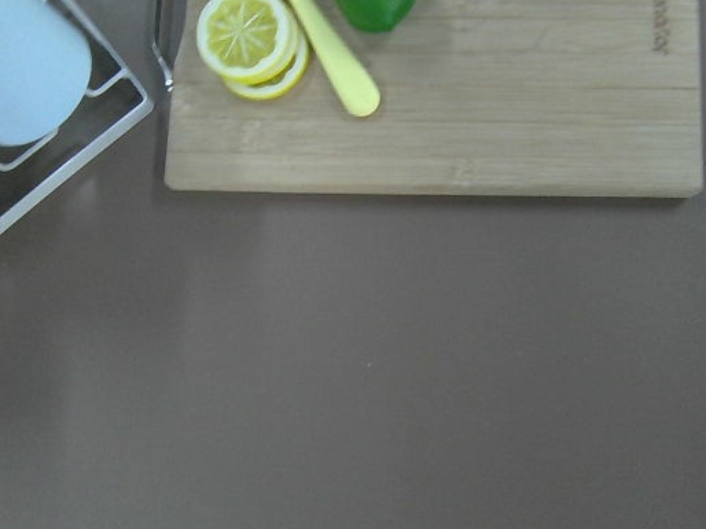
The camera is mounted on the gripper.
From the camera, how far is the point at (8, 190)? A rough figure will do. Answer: 16 inches
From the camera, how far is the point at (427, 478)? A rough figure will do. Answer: 15 inches
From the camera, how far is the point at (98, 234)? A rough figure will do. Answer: 16 inches
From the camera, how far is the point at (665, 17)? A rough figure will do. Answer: 16 inches
